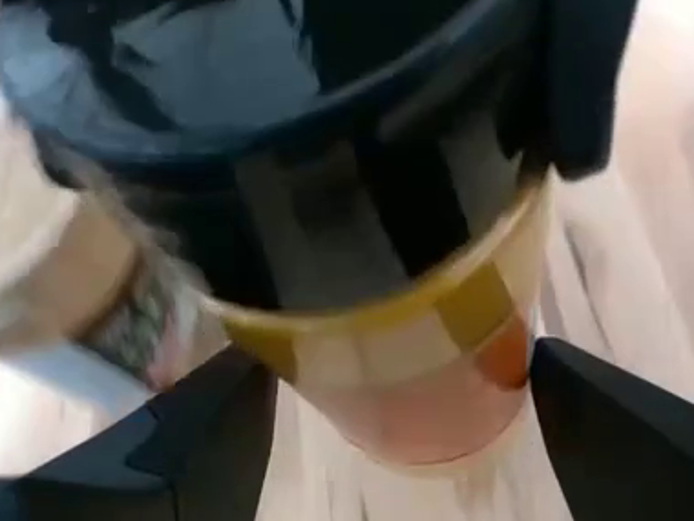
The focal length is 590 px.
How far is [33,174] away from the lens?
14.1 cm

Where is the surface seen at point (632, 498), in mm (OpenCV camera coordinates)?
(37, 30, 75)

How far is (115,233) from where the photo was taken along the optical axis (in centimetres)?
14.3

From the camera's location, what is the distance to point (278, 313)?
64 mm

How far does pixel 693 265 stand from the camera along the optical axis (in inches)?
8.00

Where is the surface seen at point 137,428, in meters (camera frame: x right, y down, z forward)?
(-0.024, 0.019, 0.068)

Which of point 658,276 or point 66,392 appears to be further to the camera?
point 658,276

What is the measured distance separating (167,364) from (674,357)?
0.16 m

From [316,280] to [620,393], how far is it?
0.05m

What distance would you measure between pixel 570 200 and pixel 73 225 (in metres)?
0.18

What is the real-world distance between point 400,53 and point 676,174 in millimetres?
216

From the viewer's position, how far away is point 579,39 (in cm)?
4.6

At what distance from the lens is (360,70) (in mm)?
45

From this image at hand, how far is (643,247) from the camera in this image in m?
0.21

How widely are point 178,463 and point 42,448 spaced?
0.20 m

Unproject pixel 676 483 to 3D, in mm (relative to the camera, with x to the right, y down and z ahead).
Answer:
(38, 25, 67)

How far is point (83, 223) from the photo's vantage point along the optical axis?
5.17 inches

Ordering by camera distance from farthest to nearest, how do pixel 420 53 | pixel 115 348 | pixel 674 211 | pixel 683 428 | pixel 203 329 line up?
pixel 674 211
pixel 203 329
pixel 115 348
pixel 683 428
pixel 420 53

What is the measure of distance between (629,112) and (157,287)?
7.79 inches

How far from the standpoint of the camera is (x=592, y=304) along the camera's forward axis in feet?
0.67

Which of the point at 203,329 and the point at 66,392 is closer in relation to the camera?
the point at 66,392

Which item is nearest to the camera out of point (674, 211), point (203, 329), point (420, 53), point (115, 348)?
point (420, 53)

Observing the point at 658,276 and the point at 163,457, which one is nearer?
the point at 163,457
